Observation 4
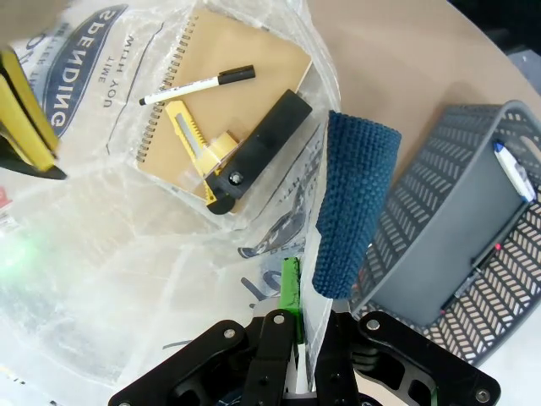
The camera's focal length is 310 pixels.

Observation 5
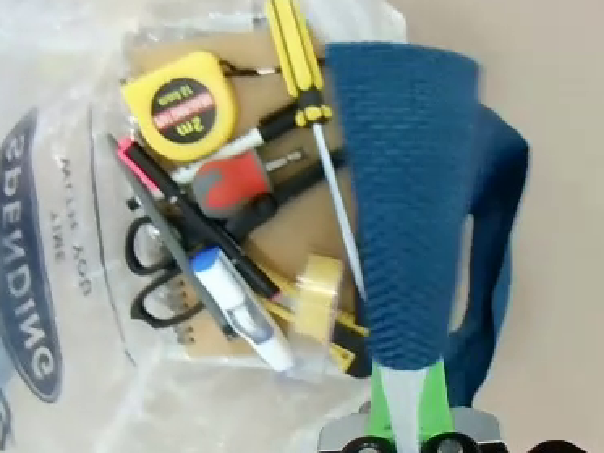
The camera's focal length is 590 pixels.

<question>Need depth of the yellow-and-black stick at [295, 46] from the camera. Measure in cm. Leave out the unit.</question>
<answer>31.1</answer>
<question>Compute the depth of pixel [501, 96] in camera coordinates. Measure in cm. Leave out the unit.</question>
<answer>33.6</answer>
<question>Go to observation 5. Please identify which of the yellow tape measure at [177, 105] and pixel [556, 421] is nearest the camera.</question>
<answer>yellow tape measure at [177, 105]</answer>
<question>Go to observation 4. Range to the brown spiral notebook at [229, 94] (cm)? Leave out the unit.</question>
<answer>33.2</answer>
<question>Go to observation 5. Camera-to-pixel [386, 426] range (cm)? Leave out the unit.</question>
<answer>11.2</answer>
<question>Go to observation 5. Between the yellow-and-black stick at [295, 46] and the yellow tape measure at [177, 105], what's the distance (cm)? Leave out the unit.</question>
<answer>7.5</answer>
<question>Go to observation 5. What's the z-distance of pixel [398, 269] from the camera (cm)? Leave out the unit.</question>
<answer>12.6</answer>
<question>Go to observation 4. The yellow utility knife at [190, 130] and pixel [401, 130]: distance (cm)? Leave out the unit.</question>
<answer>24.7</answer>
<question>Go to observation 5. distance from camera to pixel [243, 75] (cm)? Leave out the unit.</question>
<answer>33.5</answer>
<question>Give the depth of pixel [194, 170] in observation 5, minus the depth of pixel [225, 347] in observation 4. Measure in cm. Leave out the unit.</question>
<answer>24.4</answer>
